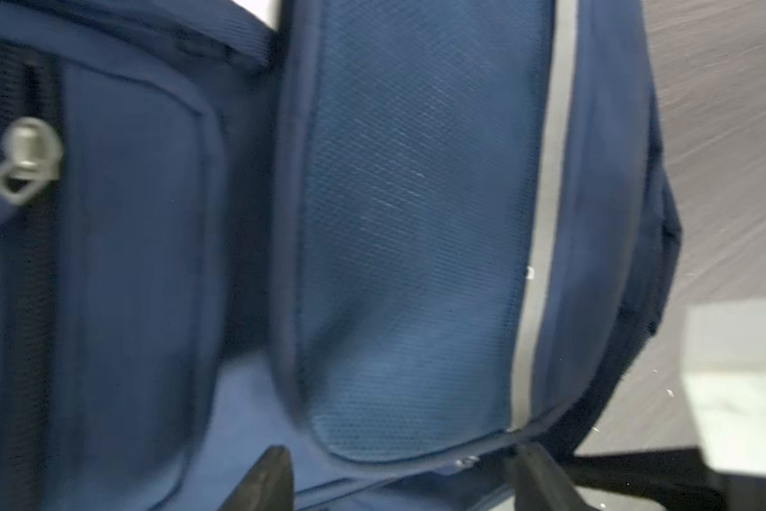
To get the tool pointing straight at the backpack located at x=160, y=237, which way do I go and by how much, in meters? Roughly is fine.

left: 0.06, then up: 0.04

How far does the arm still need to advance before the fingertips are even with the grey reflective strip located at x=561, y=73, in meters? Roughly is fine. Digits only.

0.11

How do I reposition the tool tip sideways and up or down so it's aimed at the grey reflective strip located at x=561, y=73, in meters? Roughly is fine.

right: 0.06, then up: 0.07

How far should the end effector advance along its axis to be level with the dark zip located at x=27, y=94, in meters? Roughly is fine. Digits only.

0.03

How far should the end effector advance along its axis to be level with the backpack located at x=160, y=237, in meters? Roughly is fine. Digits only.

0.04

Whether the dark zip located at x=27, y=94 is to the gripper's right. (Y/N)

N.

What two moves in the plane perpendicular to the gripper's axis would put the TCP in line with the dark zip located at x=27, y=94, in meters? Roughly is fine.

left: 0.08, then up: 0.07

